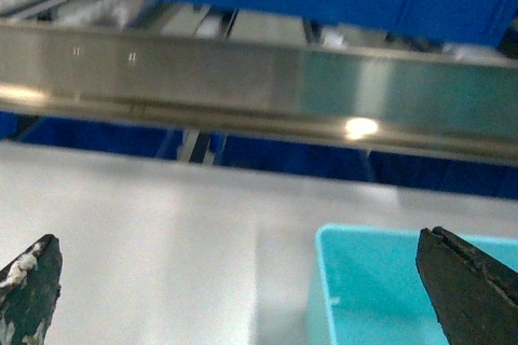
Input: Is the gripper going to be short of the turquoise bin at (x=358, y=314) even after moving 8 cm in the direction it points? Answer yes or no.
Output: Yes.
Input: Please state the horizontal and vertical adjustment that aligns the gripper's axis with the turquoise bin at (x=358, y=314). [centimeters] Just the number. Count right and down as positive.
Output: (12.4, 23.8)
